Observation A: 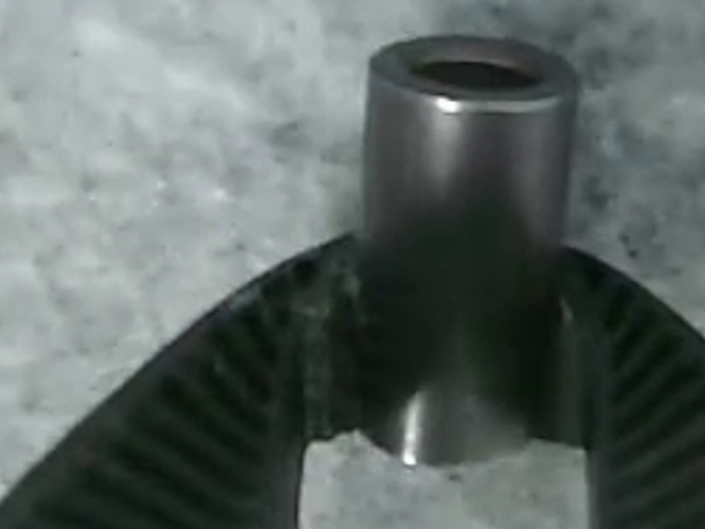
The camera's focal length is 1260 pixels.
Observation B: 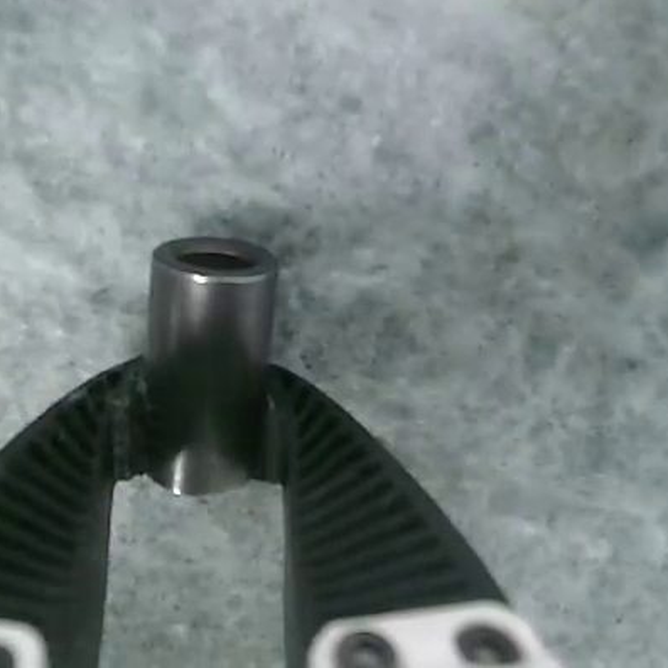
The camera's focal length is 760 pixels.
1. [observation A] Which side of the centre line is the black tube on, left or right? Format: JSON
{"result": "right"}
